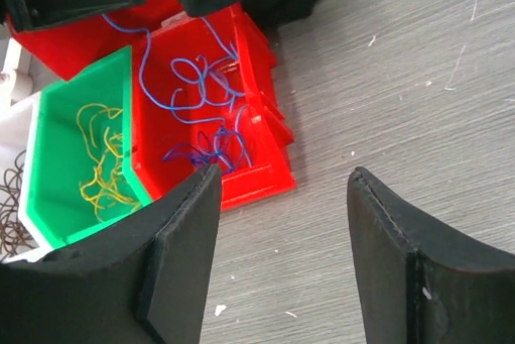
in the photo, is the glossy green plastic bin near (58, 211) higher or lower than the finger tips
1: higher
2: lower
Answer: 2
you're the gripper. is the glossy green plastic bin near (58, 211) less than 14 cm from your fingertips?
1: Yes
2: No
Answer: 2
